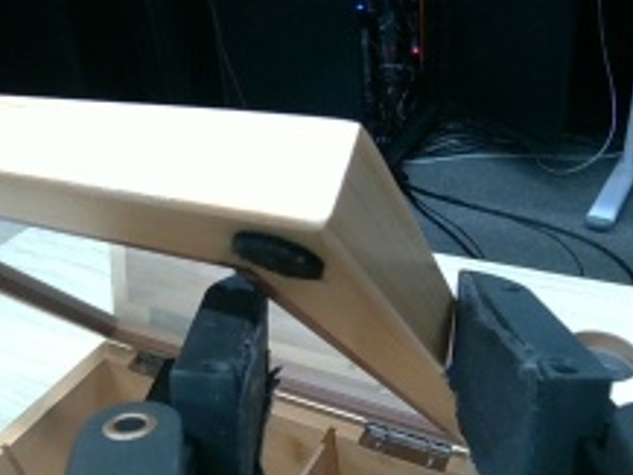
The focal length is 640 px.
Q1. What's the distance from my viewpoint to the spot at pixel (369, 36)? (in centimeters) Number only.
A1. 201.0

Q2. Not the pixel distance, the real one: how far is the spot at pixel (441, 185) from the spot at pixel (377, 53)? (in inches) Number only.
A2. 18.4

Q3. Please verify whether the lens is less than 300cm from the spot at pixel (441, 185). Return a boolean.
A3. True

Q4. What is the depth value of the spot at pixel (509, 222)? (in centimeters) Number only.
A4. 183.3

